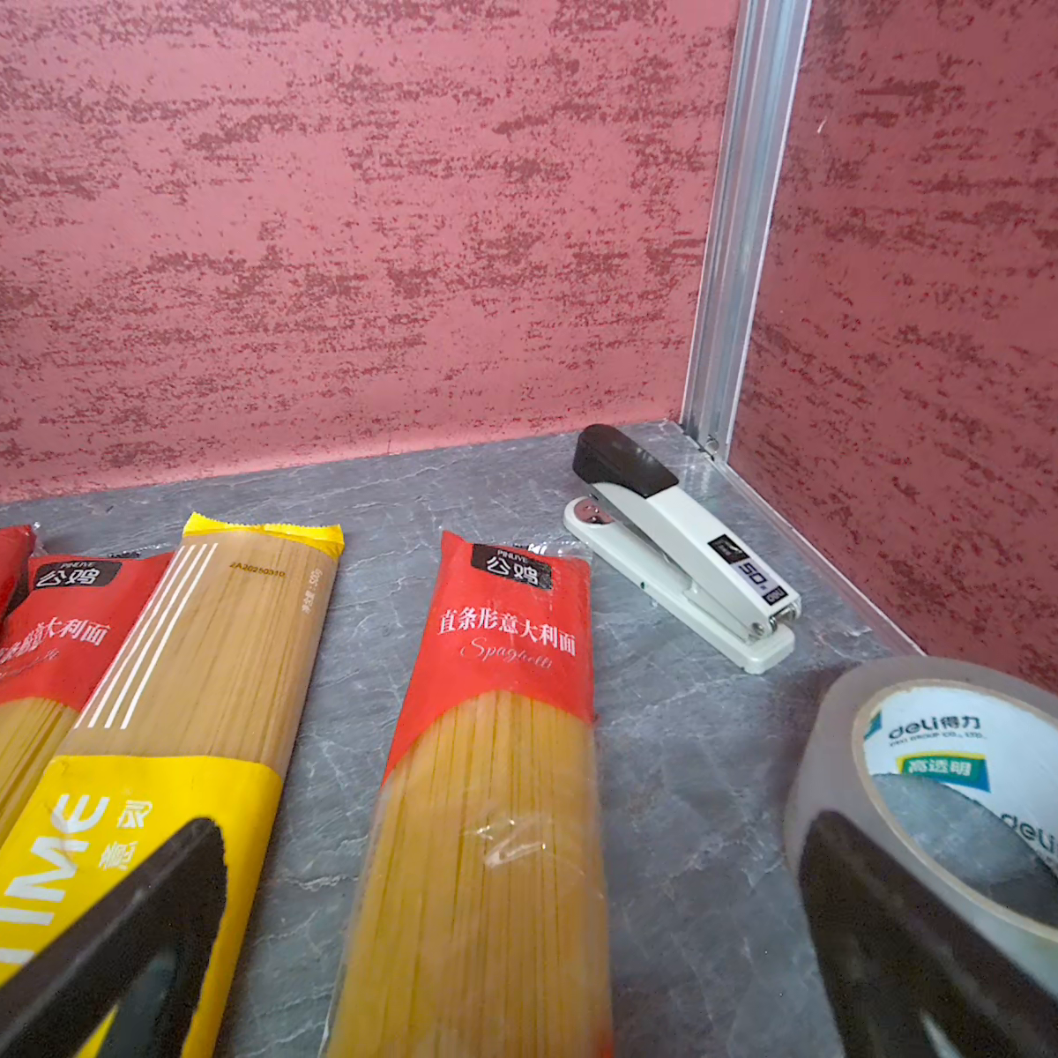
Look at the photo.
After turning the picture upside down, would the white stapler end up nearer the top edge than the yellow spaghetti pack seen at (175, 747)? -> No
In pixel coordinates where y counts downward from the top row, which of the white stapler or the yellow spaghetti pack has the smaller y value? -> The white stapler
If the white stapler is pushed straight away from the yellow spaghetti pack, which way does the white stapler slide in the image, left or right? -> Right
Would you need to subtract from the yellow spaghetti pack's x-coordinate to reach the centre's x? -> No
